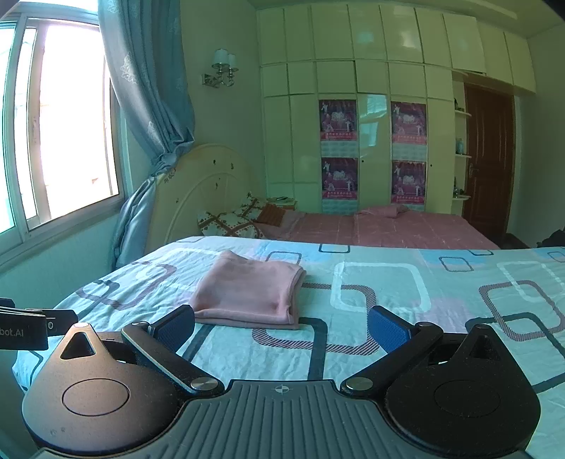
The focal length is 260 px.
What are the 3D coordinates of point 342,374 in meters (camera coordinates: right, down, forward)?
(0.096, 0.209, 0.382)

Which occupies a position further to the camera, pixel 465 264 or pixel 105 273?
pixel 105 273

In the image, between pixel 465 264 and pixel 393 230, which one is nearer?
pixel 465 264

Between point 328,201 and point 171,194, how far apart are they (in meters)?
1.856

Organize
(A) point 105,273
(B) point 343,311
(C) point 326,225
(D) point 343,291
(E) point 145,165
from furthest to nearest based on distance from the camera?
(C) point 326,225
(E) point 145,165
(A) point 105,273
(D) point 343,291
(B) point 343,311

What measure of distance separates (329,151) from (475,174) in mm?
1970

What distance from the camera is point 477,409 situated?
3.8 cm

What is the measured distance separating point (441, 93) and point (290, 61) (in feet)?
5.292

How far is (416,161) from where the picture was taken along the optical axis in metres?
2.385

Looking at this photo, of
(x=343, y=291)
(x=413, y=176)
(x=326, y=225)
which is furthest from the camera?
(x=413, y=176)

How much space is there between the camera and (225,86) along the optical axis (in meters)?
1.763

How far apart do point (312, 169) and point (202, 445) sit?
280.3cm

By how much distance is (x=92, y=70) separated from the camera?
77.9cm

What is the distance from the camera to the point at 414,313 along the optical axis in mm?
509

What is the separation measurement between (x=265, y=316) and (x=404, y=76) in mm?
2717

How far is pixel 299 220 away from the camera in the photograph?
217.7cm

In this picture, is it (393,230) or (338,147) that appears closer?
(393,230)

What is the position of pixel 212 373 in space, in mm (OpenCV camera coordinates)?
(-115, 211, 385)

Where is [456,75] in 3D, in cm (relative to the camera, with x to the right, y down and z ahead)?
(194.8, -189.0, 200.6)

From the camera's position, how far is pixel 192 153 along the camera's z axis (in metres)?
1.395

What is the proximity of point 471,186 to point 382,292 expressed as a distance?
3.093m

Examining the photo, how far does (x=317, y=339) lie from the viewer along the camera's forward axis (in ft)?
1.526

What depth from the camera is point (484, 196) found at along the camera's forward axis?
264.8 cm
